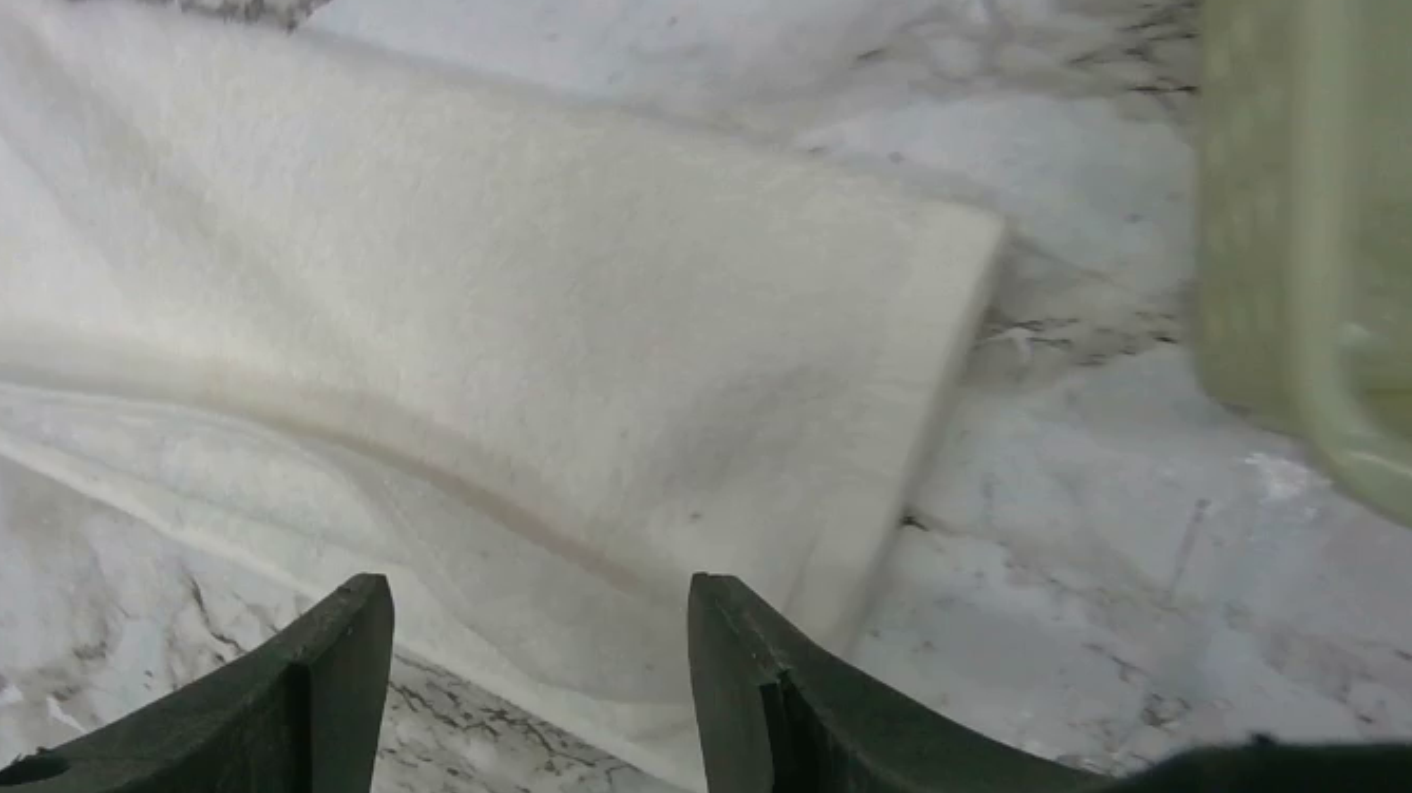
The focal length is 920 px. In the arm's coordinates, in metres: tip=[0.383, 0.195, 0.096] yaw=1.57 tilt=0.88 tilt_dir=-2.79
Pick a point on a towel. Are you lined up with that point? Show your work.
Towel: pixel (444, 330)
Spot straight below the gripper: (676, 534)
Gap right in the picture ≈ -0.061 m
Gap up in the picture ≈ 0.051 m
Picture right, in the arm's axes = (cos(yaw), sin(yaw)) = (cos(1.57), sin(1.57)) = (0.001, 1.000)
Picture up, in the arm's axes = (-sin(yaw), cos(yaw)) = (-1.000, 0.001)
Move = gap right × picture right + gap up × picture up = -0.061 × (0.001, 1.000) + 0.051 × (-1.000, 0.001) = (-0.051, -0.061) m
New position = tip + move = (0.383, 0.195) + (-0.051, -0.061) = (0.332, 0.134) m
Length of the move = √((-0.051)² + (-0.061)²) = 0.080 m
Lined up (within 0.02 m)? 0.080 ≥ 0.02, so no
